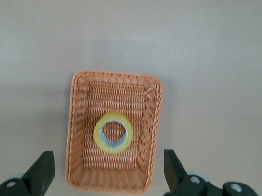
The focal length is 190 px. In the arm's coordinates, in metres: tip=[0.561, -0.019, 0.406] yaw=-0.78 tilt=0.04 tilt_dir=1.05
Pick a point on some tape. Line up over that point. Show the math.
Tape: at (113, 148)
Where the gripper would land: (118, 95)
Error right in the image ≈ -0.015 m
Error up in the image ≈ -0.148 m
Image right, in the arm's axes = (cos(yaw), sin(yaw)) = (cos(-0.78), sin(-0.78)) = (0.711, -0.703)
Image up, in the arm's axes = (-sin(yaw), cos(yaw)) = (0.703, 0.711)
Move = error right × image right + error up × image up = -0.015 × (0.711, -0.703) + (-0.148) × (0.703, 0.711) = (-0.115, -0.095) m
New position = tip + move = (0.561, -0.019) + (-0.115, -0.095) = (0.446, -0.114) m
Length of the move = √((-0.115)² + (-0.095)²) = 0.149 m
Lined up already (within 0.02 m)? 0.149 ≥ 0.02, so no
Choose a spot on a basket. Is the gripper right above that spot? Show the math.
Basket: at (79, 128)
Where the gripper would land: (118, 95)
Error right in the image ≈ -0.111 m
Error up in the image ≈ -0.089 m
Image right, in the arm's axes = (cos(yaw), sin(yaw)) = (cos(-0.78), sin(-0.78)) = (0.711, -0.703)
Image up, in the arm's axes = (-sin(yaw), cos(yaw)) = (0.703, 0.711)
Move = error right × image right + error up × image up = -0.111 × (0.711, -0.703) + (-0.089) × (0.703, 0.711) = (-0.141, 0.015) m
New position = tip + move = (0.561, -0.019) + (-0.141, 0.015) = (0.420, -0.004) m
Length of the move = √((-0.141)² + 0.015²) = 0.142 m
Lined up (within 0.02 m)? 0.142 ≥ 0.02, so no
